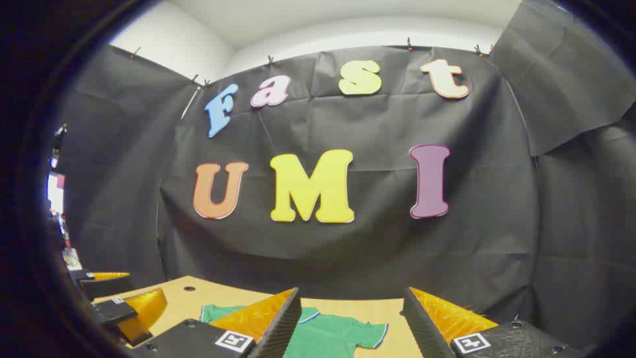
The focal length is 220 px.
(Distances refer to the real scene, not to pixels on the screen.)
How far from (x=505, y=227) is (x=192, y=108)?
1.292 m

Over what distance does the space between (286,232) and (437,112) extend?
2.074 ft

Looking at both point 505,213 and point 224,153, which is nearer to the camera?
point 505,213

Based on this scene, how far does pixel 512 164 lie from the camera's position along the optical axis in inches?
15.64

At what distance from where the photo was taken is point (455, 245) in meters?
0.469

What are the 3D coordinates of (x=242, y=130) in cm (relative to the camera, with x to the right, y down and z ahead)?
(-29.1, -21.0, 73.3)

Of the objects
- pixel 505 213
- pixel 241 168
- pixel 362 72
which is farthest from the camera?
pixel 241 168

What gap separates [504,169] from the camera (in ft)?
1.345

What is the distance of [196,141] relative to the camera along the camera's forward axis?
75.9cm

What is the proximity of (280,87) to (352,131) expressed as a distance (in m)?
0.355

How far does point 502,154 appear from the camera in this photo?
0.416 meters

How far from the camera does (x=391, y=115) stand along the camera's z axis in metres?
0.577

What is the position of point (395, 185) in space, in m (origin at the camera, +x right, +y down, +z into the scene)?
(0.208, 0.017, 0.536)

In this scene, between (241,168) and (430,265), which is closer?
(430,265)

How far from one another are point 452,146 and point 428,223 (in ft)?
0.851

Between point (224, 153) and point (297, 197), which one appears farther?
point (224, 153)

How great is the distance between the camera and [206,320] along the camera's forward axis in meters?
0.374

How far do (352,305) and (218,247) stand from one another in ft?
1.828

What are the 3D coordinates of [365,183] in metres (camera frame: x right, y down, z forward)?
(0.133, 0.013, 0.580)

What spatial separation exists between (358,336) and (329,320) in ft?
0.323

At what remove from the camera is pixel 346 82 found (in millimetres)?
636

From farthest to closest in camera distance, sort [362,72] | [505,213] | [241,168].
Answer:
1. [241,168]
2. [362,72]
3. [505,213]

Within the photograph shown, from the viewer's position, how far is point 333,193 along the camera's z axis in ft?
2.003
